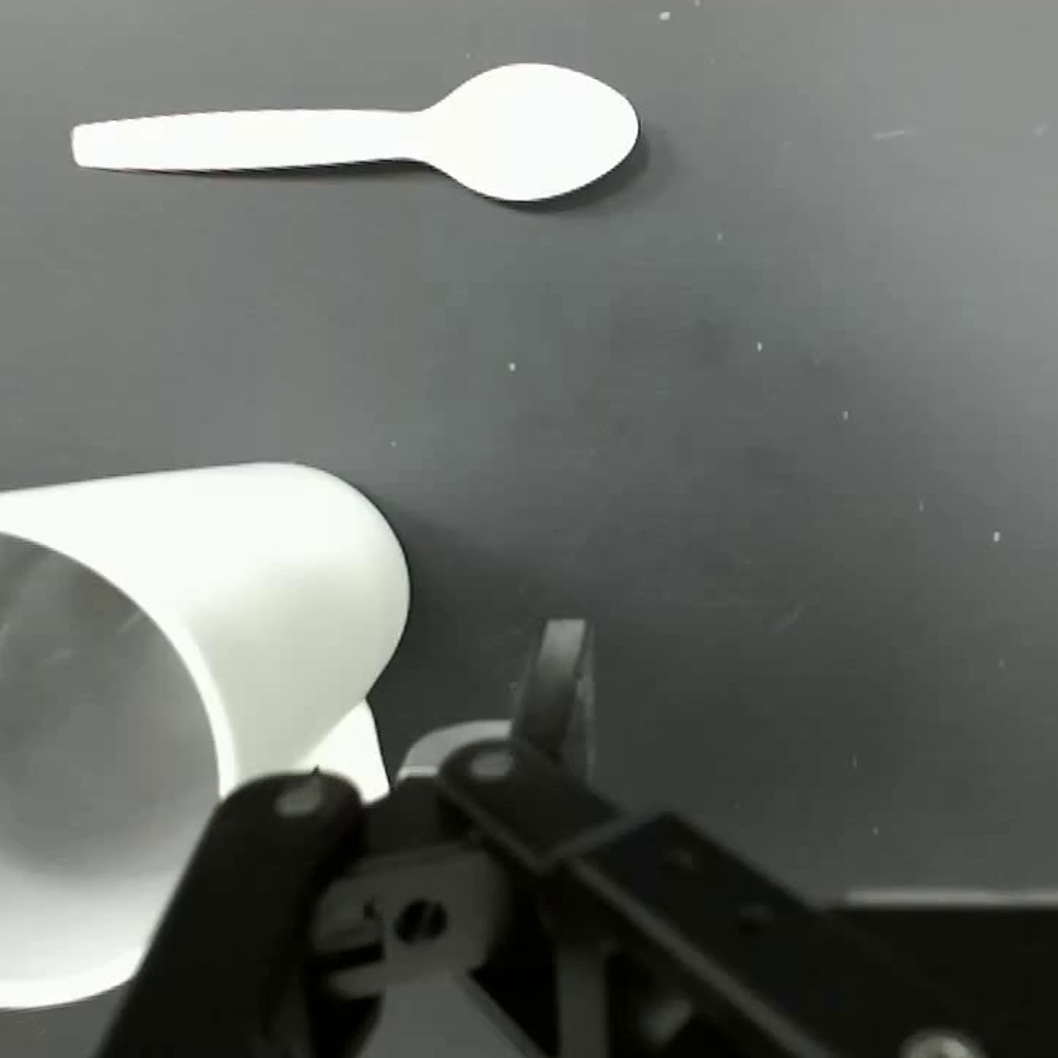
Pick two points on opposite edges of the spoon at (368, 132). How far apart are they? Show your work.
True size ~ 14.4 cm
Opposite edges: (74, 132), (637, 132)
Size in the image = 637 - 74 = 563 px
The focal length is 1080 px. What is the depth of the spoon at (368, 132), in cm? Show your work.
Distance from the camera = focal length * true size / size in the image = 1080 * 14.4 / 563 = 27.6 cm
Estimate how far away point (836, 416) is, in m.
0.286
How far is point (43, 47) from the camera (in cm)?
27.3
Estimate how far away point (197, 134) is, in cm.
27.5
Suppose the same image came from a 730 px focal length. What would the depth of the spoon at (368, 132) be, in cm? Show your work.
Distance from the camera = focal length * true size / size in the image = 730 * 14.4 / 563 = 18.7 cm
